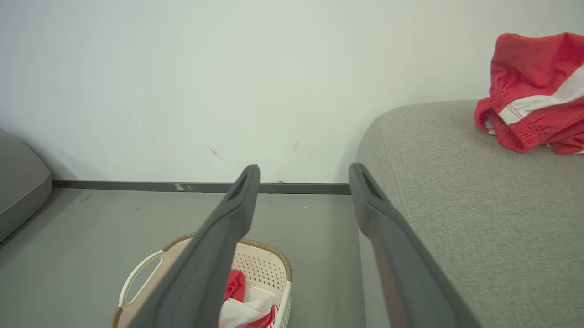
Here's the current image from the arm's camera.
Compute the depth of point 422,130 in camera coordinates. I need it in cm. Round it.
Looking through the camera, point 422,130 is about 33 cm away.
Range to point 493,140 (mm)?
Point 493,140 appears at a camera distance of 274 mm.
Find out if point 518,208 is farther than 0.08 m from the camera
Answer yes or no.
Yes.
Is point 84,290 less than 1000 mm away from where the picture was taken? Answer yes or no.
Yes.
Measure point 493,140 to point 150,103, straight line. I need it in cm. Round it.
The estimated distance from point 150,103 to point 493,140 is 73 cm.
